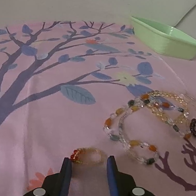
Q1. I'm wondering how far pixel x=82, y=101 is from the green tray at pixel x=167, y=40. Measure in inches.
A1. ~9.9 inches

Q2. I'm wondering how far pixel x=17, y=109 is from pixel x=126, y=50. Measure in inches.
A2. ~9.4 inches

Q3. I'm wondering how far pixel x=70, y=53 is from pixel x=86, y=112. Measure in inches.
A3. ~5.3 inches

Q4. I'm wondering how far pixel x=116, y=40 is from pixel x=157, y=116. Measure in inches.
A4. ~9.3 inches

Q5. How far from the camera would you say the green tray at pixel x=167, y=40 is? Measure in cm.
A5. ~30.8 centimetres

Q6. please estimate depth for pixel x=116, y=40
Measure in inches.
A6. ~14.0 inches

